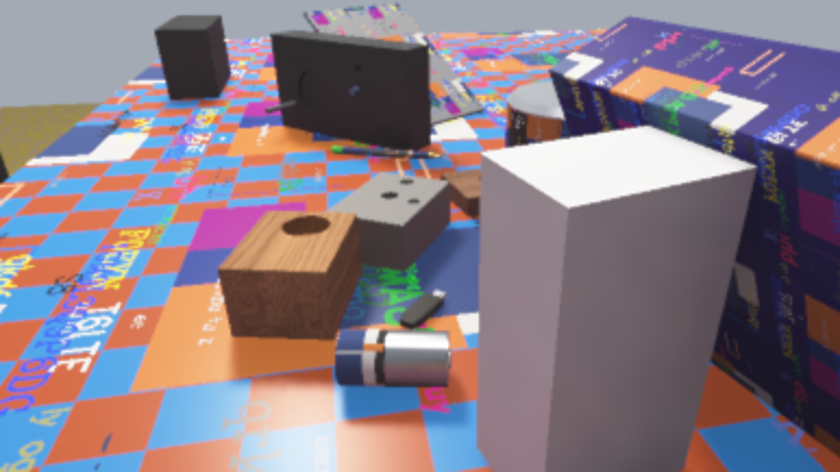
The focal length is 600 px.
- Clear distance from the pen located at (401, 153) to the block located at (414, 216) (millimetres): 119 millimeters
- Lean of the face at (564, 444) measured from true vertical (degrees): 0 deg
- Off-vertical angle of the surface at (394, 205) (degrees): 88 deg
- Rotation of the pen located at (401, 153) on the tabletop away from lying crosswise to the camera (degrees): 13 deg
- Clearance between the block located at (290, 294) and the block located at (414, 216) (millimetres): 10 millimeters
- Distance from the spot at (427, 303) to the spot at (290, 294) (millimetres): 74 millimeters
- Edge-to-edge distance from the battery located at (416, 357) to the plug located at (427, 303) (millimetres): 27 millimeters
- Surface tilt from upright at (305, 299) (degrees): 0 deg
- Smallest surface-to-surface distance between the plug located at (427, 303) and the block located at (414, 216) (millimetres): 34 millimeters
